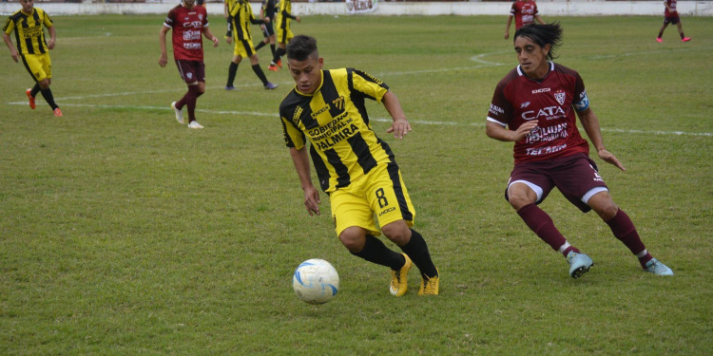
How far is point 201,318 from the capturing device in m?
4.61

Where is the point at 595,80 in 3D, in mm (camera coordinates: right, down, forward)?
(4906, -2009, 15602)

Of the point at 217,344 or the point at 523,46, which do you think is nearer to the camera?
the point at 217,344

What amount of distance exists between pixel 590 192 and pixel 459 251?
45.7 inches

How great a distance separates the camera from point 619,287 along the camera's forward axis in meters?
4.95

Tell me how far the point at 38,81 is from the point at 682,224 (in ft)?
34.3

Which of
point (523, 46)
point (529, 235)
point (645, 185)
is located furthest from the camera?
point (645, 185)

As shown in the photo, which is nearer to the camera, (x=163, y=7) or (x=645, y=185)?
(x=645, y=185)

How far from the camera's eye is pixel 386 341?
13.9ft

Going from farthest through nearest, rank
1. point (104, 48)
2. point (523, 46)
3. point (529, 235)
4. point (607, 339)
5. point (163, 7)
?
point (163, 7) → point (104, 48) → point (529, 235) → point (523, 46) → point (607, 339)

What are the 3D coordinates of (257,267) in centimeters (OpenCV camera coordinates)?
(-74, 66, 564)

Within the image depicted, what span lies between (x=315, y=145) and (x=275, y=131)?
19.9 feet

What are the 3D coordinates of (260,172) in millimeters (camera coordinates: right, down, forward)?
(-1104, -65, 8703)

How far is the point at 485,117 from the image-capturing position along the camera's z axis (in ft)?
38.8

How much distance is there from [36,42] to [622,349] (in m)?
11.5

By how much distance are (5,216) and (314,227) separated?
283 cm

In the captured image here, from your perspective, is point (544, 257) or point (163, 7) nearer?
point (544, 257)

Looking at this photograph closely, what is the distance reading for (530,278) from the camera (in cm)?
523

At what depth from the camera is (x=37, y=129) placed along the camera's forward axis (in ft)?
37.6

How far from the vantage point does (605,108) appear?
12156mm

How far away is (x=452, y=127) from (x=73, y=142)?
531cm

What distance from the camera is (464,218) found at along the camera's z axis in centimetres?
673

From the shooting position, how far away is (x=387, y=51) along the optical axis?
23438 millimetres
